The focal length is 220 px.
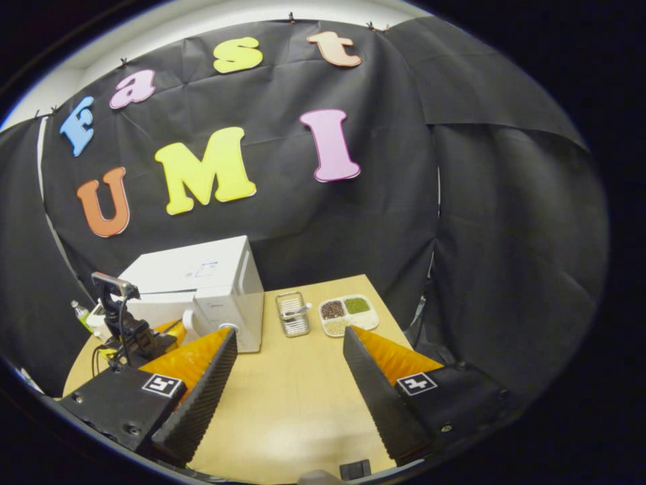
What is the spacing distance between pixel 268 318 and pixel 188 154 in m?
0.722

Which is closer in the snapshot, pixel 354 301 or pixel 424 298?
pixel 354 301

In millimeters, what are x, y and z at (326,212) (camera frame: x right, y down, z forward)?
(13, -127, 799)

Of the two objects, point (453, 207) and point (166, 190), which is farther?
point (453, 207)

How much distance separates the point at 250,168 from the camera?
697mm

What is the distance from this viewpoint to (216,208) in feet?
2.361

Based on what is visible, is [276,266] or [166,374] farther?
[276,266]

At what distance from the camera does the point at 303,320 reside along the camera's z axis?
0.568 m

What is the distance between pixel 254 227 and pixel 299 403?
26.12 inches

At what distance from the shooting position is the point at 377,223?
858mm

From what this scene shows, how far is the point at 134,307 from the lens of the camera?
13.04 inches

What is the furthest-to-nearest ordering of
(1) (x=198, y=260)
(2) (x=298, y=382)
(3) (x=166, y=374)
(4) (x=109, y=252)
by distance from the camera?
(4) (x=109, y=252)
(1) (x=198, y=260)
(2) (x=298, y=382)
(3) (x=166, y=374)

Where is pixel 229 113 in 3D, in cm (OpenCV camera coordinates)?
(-31.2, -54.4, 59.7)

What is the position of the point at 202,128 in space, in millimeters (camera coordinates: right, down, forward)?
(-416, -485, 594)

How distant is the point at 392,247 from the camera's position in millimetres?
914

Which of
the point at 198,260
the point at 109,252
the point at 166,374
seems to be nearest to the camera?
the point at 166,374

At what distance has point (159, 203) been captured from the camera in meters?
0.637

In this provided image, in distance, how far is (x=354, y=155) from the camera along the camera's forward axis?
73.5 cm

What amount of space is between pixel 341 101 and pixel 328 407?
1031 millimetres

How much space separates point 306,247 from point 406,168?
55.2cm

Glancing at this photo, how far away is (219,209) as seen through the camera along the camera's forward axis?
72.4cm

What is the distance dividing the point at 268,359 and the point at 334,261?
517 mm

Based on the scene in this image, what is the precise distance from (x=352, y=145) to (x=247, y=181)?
0.412 metres
